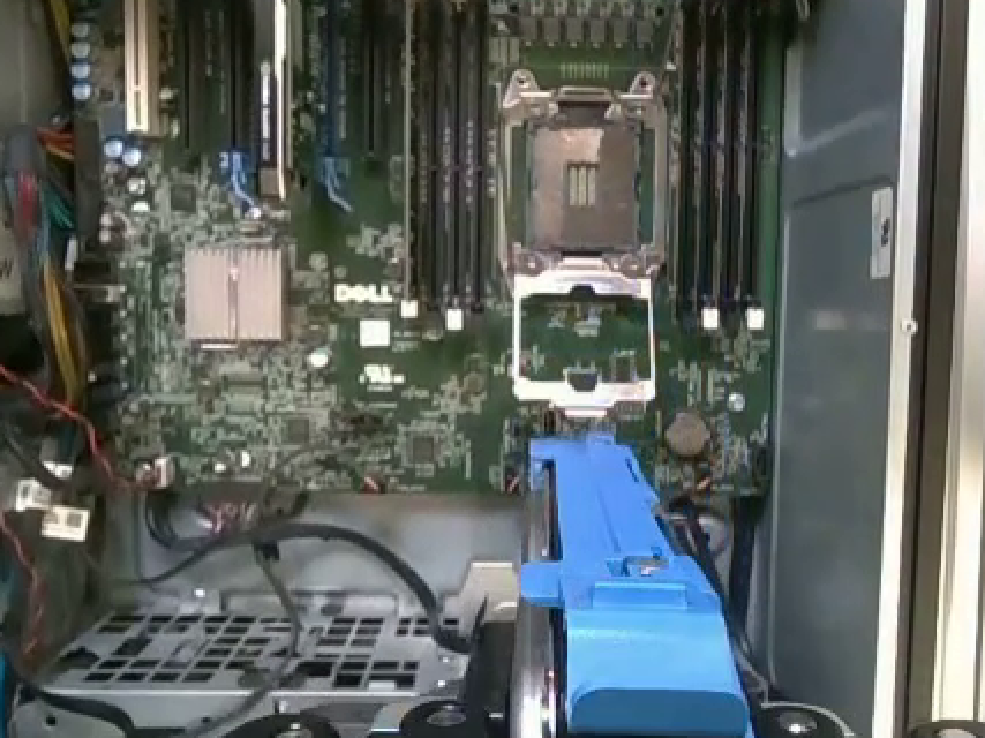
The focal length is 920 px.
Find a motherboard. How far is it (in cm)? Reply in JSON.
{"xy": [432, 116], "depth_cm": 41.7}
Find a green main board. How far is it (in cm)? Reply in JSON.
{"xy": [324, 407], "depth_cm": 43.3}
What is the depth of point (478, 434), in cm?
43.6
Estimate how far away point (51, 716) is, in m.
0.36
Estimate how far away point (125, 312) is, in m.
0.43
